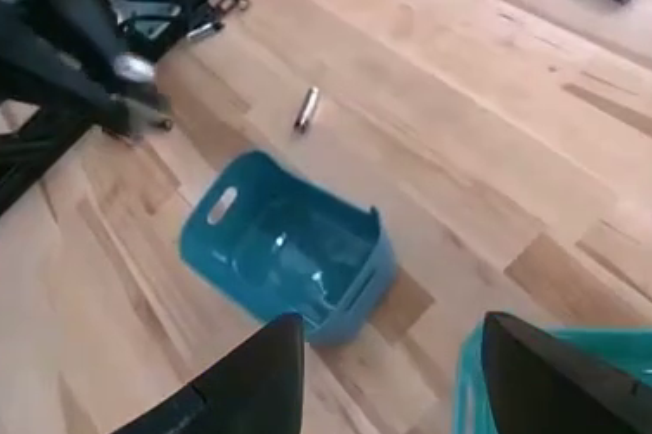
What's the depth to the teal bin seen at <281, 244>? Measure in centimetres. 45.6 cm.
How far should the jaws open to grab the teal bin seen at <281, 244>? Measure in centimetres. 10.7 cm.
